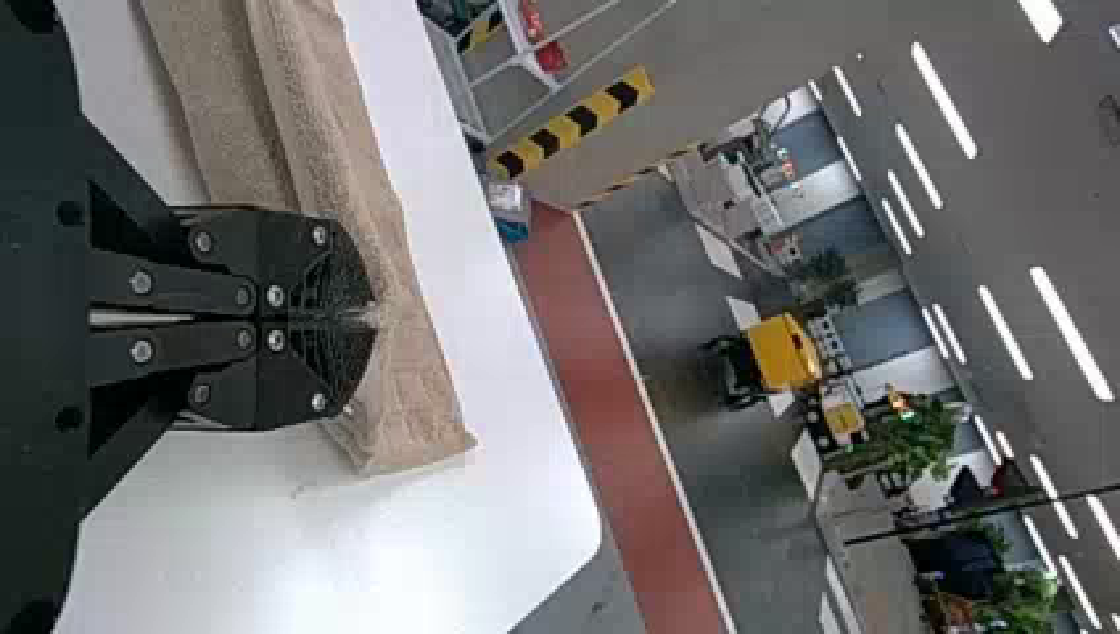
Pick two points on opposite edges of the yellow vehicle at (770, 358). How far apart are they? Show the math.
Actual span ~ 74.4 cm
Edge pixels: (721, 375), (811, 345)
Apparent span = sqrt((811 - 721)**2 + (375 - 345)**2) = 95 px
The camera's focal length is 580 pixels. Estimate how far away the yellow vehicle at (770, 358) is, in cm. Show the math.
Distance from the camera = focal length * actual span / apparent span = 580 * 74.4 / 95 = 454.2 cm
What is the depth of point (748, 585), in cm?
332.2
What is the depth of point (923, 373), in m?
12.12
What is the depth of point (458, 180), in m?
0.61
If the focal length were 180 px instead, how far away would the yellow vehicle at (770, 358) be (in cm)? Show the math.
Distance from the camera = focal length * actual span / apparent span = 180 * 74.4 / 95 = 141.0 cm
